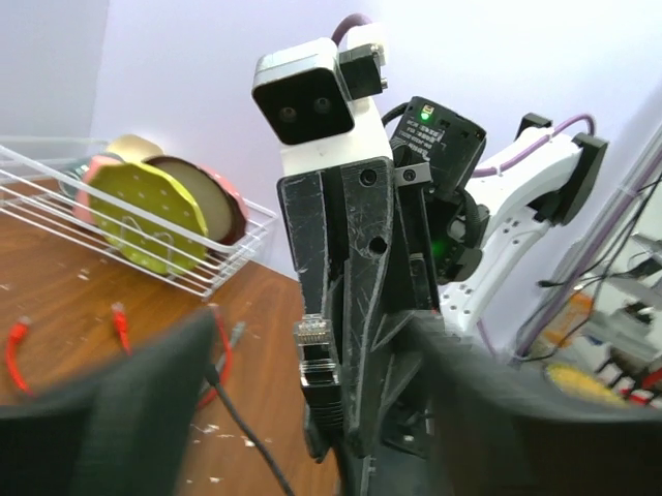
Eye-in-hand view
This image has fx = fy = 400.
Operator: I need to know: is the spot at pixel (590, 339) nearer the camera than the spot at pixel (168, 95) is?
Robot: no
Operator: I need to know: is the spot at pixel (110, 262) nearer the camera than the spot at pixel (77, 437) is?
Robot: no
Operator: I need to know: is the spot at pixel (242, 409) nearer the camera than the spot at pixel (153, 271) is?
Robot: yes
